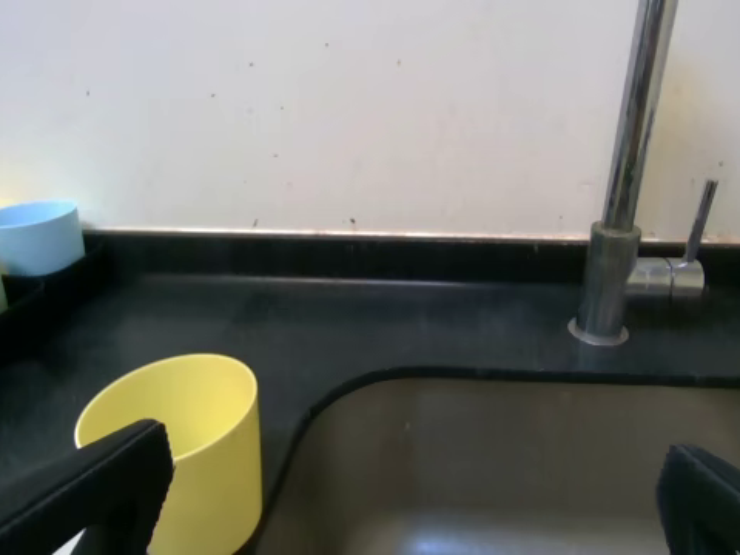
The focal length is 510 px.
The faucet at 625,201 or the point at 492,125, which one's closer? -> the faucet at 625,201
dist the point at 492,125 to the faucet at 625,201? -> approx. 15.2 centimetres
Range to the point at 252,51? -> approx. 48.6 centimetres
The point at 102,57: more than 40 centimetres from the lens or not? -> yes
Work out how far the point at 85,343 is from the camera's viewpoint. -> approx. 46.3 centimetres
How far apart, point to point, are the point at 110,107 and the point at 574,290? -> approx. 50.6 centimetres
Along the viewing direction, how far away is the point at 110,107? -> approx. 52.7 centimetres
